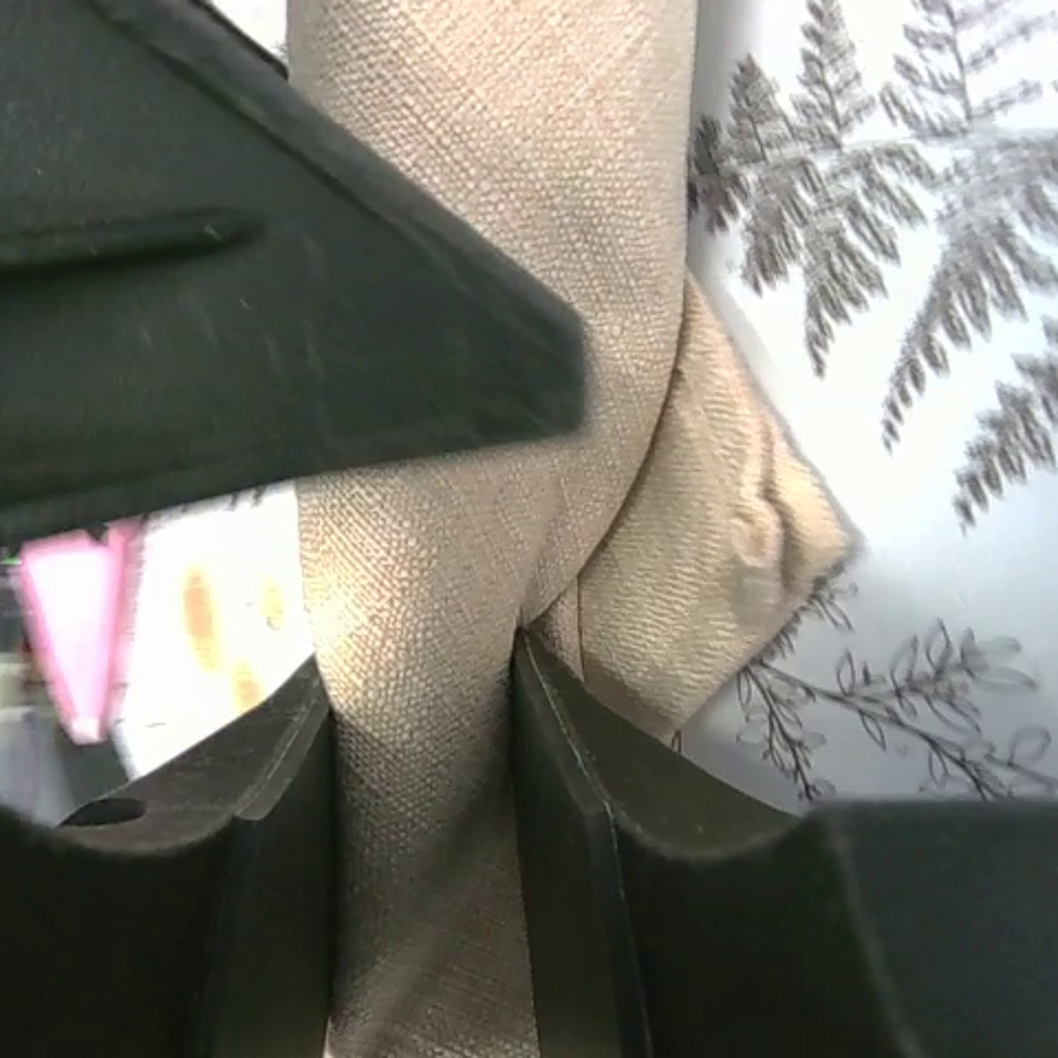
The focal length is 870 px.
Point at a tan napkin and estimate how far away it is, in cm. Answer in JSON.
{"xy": [660, 538], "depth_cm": 12.7}
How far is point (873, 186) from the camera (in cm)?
10.3
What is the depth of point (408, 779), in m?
0.114
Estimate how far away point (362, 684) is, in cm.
11.1
